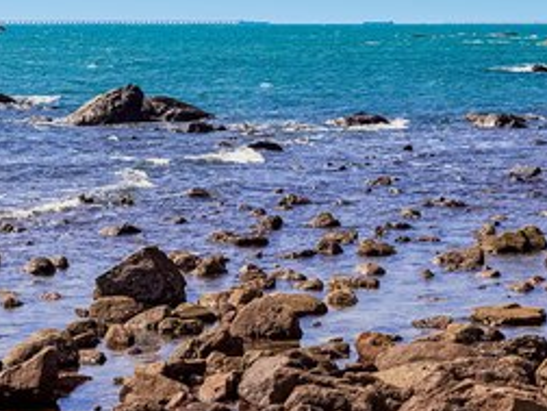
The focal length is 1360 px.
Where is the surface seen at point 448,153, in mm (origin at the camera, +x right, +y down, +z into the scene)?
(8025, -2392, 61991)

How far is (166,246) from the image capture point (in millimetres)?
38483

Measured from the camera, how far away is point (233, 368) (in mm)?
23598

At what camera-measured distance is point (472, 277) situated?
109ft

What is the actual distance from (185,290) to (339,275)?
159 inches

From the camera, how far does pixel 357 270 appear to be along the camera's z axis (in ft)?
111

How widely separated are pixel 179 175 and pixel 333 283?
23.5m

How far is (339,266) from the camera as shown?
34.8 metres

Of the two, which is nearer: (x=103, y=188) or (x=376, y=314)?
(x=376, y=314)

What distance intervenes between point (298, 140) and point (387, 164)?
11926mm

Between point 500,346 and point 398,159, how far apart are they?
1372 inches

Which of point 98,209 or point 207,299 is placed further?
point 98,209

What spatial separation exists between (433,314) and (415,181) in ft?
76.1

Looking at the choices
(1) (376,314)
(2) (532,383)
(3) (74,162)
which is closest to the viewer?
(2) (532,383)

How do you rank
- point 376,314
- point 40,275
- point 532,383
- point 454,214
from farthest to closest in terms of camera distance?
point 454,214 > point 40,275 > point 376,314 > point 532,383

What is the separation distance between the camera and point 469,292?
102 ft

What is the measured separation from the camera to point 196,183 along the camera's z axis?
51.5 metres

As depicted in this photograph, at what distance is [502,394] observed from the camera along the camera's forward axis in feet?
59.7

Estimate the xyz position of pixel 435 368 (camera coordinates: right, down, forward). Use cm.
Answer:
(256, 258, 2144)

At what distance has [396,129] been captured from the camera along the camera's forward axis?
7505 cm

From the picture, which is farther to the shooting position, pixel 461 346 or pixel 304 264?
pixel 304 264

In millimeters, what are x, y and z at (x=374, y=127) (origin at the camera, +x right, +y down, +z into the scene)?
(5687, -4402, 76247)

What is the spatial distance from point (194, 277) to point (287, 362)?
11.9 meters
